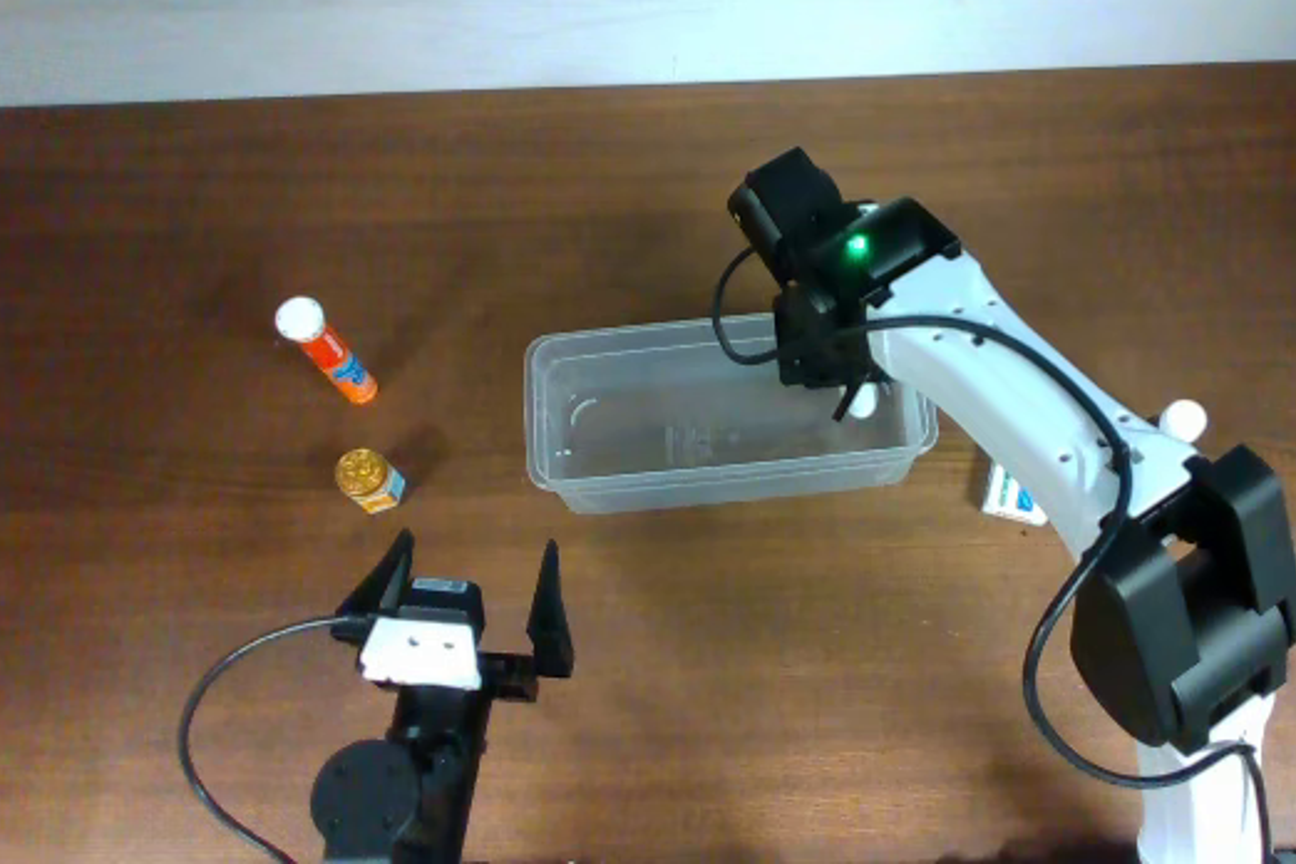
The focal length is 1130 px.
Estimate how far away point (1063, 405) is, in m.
0.524
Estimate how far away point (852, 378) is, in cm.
77.7
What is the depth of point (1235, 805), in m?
0.599
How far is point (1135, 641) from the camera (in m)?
0.480
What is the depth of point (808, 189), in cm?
66.6
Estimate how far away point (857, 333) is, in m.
0.613
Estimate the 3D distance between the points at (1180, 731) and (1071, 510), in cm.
11.1
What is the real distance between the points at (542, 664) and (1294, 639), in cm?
44.5
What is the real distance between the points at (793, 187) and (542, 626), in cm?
30.9
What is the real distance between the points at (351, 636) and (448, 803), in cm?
13.0
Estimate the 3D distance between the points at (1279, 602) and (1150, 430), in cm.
9.6
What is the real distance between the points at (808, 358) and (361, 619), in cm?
33.3
